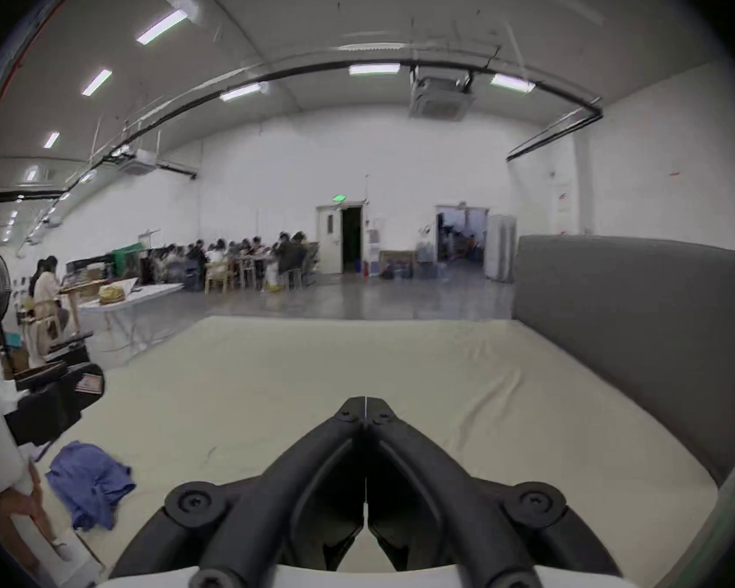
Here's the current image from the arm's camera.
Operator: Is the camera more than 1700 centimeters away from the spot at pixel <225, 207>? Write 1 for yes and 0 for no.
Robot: 0
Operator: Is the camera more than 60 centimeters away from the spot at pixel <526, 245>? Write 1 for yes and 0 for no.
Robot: 1
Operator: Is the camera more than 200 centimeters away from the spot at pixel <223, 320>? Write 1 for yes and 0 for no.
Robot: 0
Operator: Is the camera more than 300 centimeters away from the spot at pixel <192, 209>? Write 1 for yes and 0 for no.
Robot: 1
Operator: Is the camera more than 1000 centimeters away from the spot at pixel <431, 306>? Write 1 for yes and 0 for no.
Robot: 0
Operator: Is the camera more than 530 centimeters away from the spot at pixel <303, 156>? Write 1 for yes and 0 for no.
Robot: 1
